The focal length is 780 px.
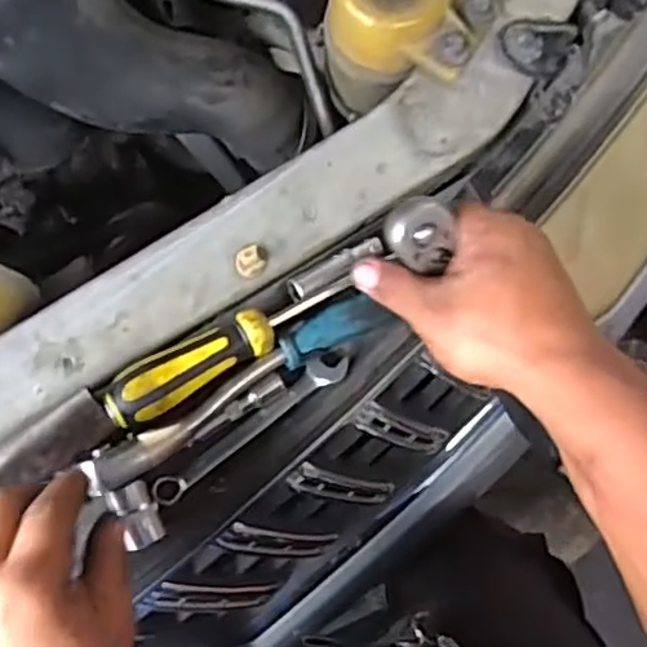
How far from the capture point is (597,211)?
1.932 feet

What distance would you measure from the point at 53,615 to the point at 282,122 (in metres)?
0.421

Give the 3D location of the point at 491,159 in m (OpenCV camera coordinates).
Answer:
(0.105, -0.102, 0.527)

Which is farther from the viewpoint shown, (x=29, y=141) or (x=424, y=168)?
(x=29, y=141)

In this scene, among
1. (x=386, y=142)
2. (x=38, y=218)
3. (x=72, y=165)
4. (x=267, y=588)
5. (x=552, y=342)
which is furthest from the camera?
(x=38, y=218)

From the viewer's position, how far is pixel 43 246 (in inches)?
31.60

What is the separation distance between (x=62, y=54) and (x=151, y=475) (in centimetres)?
27.3

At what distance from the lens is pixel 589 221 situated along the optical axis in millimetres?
585

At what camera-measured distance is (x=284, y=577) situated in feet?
1.961

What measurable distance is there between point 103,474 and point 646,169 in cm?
46.0

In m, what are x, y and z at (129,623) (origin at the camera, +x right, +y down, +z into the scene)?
(-0.093, 0.144, 0.354)

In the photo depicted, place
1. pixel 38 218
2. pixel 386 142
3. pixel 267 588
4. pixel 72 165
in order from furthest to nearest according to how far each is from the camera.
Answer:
1. pixel 38 218
2. pixel 72 165
3. pixel 267 588
4. pixel 386 142

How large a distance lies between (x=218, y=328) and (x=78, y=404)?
0.094 metres

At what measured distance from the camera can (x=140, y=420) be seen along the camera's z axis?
0.434 m

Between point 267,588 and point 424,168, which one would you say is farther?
point 267,588

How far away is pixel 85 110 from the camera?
0.546 metres

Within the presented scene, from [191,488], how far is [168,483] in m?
0.015

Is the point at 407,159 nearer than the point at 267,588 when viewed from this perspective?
Yes

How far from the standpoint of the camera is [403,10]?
50.5 centimetres

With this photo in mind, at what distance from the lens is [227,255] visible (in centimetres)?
47.9

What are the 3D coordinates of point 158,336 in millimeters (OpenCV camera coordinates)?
(-100, 8, 466)

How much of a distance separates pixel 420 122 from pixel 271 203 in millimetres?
106

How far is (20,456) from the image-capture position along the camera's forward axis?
41.9 cm
